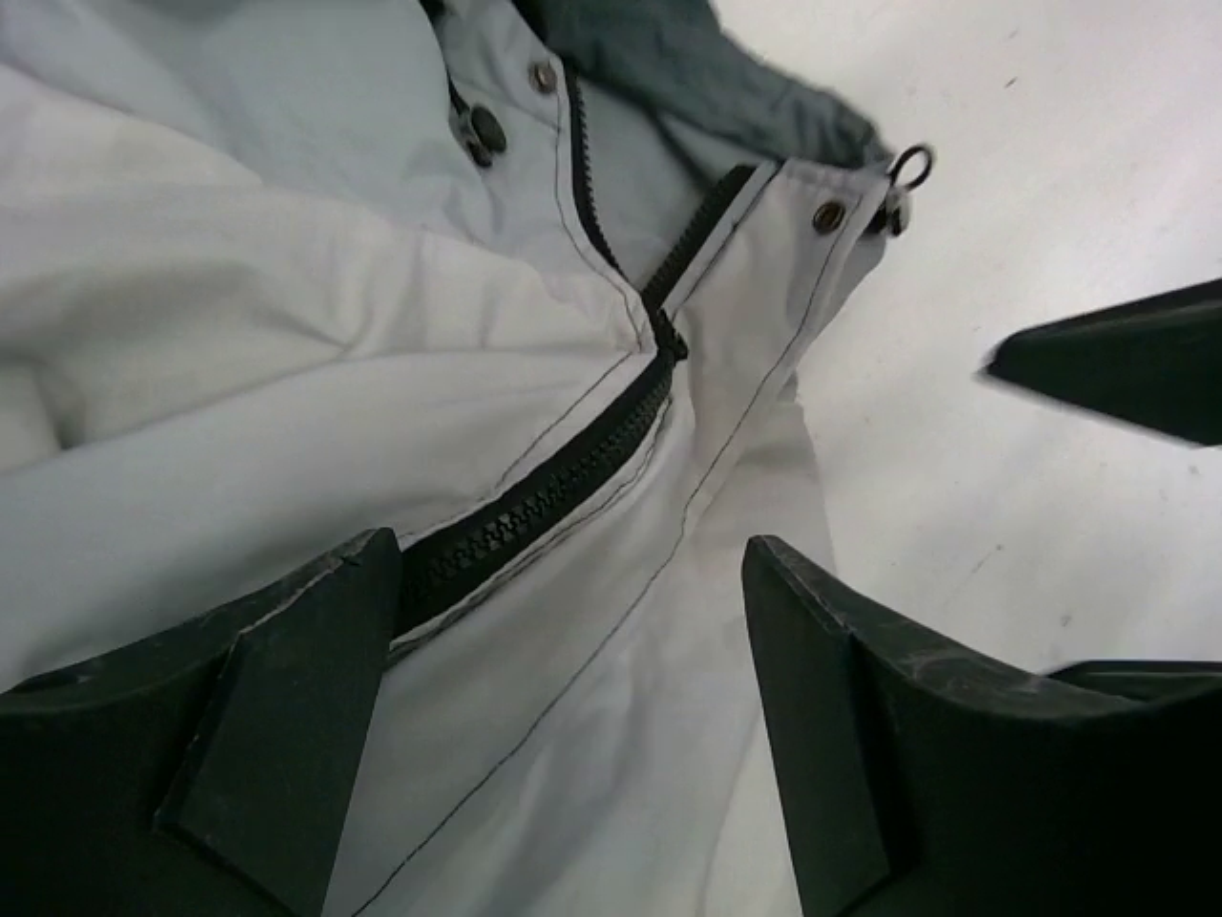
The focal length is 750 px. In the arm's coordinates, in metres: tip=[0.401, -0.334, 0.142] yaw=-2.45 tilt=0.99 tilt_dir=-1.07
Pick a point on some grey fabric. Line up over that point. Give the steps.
Grey fabric: at (663, 52)
Going straight down, the gripper lands at: (541, 546)
Gap right in the picture ≈ 0.053 m
Gap up in the picture ≈ 0.168 m
Picture right, in the arm's axes = (cos(yaw), sin(yaw)) = (cos(-2.45), sin(-2.45)) = (-0.770, -0.638)
Picture up, in the arm's axes = (-sin(yaw), cos(yaw)) = (0.638, -0.770)
Move = gap right × picture right + gap up × picture up = 0.053 × (-0.770, -0.638) + 0.168 × (0.638, -0.770) = (0.066, -0.163) m
Target = tip + move = (0.401, -0.334) + (0.066, -0.163) = (0.467, -0.497) m
Distance to move = √(0.066² + (-0.163)²) = 0.176 m
Lined up before moving (within 0.02 m)? 0.176 ≥ 0.02, so no
